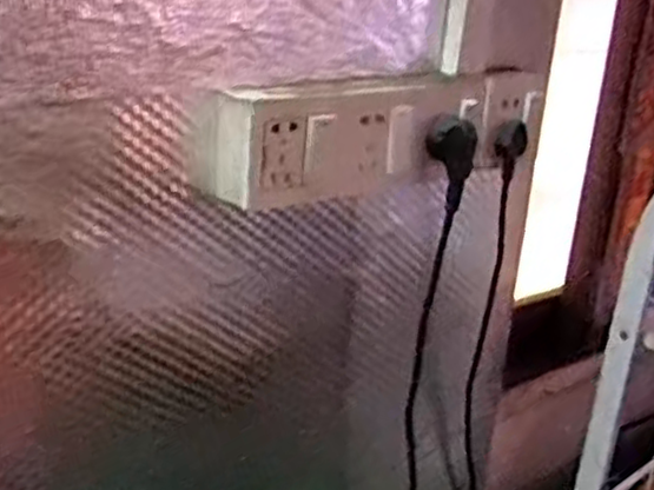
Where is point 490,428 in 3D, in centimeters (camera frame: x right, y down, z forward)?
(20.1, 22.5, 110.9)

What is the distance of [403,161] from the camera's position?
2.576 ft

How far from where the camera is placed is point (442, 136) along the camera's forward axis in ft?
2.610

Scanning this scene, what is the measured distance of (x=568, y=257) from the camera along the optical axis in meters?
1.213

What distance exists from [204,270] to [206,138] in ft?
0.364

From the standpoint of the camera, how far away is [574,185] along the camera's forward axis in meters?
1.208

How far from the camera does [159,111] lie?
2.182 ft

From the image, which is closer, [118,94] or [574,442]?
[118,94]

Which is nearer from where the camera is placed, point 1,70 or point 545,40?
point 1,70

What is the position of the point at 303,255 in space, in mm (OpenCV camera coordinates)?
(-21, 9, 806)

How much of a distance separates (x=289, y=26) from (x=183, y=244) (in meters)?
0.191

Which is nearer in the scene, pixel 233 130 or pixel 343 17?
pixel 233 130

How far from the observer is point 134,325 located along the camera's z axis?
2.327 ft

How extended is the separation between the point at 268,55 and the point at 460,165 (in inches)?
8.00

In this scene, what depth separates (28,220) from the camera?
615 millimetres

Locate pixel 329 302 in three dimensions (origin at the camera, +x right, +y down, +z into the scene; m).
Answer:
(0.002, 0.054, 0.859)

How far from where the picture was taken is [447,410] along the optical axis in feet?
3.458

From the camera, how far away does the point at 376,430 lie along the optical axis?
939mm

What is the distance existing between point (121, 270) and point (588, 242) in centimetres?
70.8

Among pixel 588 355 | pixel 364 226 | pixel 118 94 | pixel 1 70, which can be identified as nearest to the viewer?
pixel 1 70

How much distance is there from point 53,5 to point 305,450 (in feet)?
1.689

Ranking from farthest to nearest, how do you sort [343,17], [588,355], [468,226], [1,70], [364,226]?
[588,355], [468,226], [364,226], [343,17], [1,70]

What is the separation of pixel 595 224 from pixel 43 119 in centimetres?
78.1
